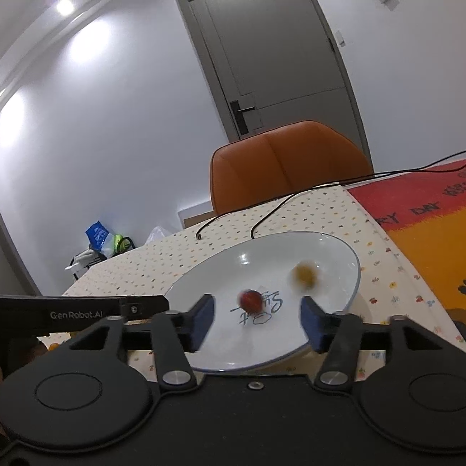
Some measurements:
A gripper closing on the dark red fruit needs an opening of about 2.4 cm.
